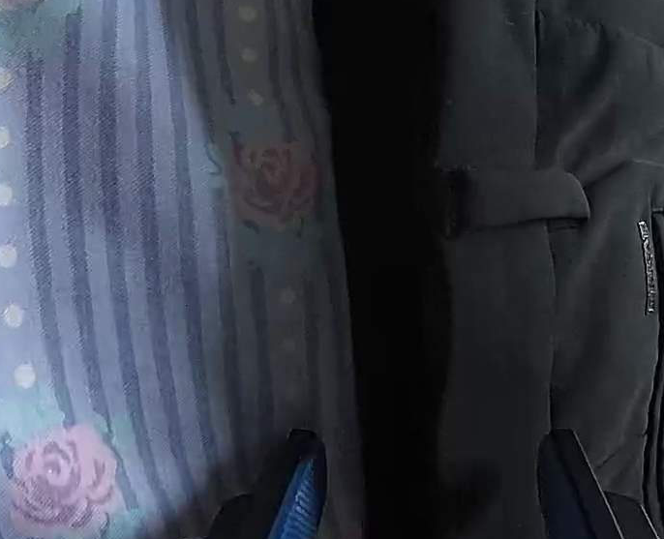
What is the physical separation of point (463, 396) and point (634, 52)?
4.29 inches

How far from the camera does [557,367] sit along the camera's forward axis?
12.8cm

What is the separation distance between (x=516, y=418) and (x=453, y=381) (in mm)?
21

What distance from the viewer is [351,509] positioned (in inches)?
4.71

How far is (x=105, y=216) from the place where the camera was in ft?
0.309

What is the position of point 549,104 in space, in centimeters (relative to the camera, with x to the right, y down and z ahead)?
(4.9, -3.9, 12.7)

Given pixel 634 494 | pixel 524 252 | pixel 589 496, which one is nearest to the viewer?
pixel 589 496

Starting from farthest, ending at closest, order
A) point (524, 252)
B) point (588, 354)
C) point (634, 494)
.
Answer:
1. point (634, 494)
2. point (588, 354)
3. point (524, 252)

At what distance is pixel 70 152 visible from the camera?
3.58 inches

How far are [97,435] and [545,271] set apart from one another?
3.68 inches

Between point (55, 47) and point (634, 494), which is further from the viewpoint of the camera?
point (634, 494)

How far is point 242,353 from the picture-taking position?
10.6 cm

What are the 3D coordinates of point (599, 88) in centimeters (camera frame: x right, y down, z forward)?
(6.7, -4.8, 13.6)

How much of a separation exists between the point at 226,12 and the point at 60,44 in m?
0.034

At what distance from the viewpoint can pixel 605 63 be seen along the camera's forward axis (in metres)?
0.136

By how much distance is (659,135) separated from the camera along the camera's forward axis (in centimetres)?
16.1

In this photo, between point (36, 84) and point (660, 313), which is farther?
point (660, 313)

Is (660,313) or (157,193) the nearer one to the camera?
(157,193)

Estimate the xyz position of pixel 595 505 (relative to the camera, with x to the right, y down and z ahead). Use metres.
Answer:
(0.041, 0.038, 0.082)

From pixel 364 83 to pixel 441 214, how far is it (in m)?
0.032

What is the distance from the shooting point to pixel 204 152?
0.105 m

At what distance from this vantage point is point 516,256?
11.5cm

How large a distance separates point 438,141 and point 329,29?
3.9 centimetres
